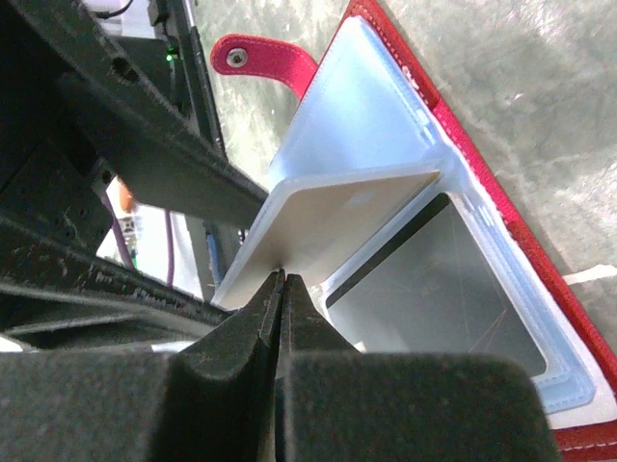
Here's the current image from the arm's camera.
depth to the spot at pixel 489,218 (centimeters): 12
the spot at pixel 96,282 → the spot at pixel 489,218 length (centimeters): 11
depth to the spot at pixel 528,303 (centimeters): 11
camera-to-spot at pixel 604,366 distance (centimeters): 10
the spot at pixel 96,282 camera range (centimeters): 11
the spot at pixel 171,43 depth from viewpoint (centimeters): 34
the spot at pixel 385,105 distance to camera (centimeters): 14
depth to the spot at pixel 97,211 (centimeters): 16
